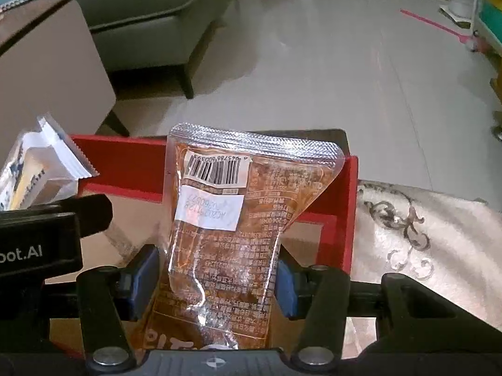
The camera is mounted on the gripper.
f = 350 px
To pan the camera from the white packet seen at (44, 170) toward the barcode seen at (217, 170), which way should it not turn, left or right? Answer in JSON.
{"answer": "left"}
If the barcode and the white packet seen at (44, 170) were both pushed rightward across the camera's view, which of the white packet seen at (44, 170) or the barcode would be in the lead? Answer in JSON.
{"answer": "the barcode"}
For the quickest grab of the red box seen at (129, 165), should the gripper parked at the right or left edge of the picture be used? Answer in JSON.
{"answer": "left"}
